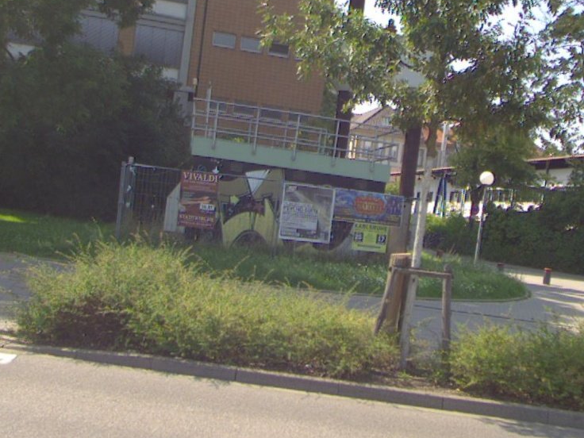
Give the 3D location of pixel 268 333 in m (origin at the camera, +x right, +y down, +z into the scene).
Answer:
(-0.24, 1.11, 7.84)

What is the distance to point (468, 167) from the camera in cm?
4792

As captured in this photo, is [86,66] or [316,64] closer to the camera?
[316,64]

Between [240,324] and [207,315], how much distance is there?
34 cm

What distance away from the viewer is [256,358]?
8268 millimetres

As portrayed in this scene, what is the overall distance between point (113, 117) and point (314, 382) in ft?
62.5

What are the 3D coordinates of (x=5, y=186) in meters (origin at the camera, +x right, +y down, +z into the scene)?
(-9.89, -1.09, 27.07)

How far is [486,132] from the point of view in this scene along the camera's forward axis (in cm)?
843

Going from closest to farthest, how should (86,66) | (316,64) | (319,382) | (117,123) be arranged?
(319,382), (316,64), (86,66), (117,123)

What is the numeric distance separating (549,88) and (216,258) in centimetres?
898

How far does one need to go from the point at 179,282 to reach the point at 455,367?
3169 millimetres

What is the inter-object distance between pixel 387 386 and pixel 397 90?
10.6ft

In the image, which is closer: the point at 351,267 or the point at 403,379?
the point at 403,379

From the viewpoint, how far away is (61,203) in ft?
81.4

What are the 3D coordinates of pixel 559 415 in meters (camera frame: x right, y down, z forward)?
(2.53, 1.78, 7.33)

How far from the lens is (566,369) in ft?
26.1

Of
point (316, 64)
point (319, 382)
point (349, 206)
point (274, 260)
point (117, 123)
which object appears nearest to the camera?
point (319, 382)

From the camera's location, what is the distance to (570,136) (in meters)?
8.34

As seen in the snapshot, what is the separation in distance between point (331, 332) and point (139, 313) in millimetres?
1967

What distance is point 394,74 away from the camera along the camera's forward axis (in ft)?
28.6

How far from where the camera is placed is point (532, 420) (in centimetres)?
737

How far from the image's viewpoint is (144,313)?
7973 millimetres

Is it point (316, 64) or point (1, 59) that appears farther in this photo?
point (1, 59)
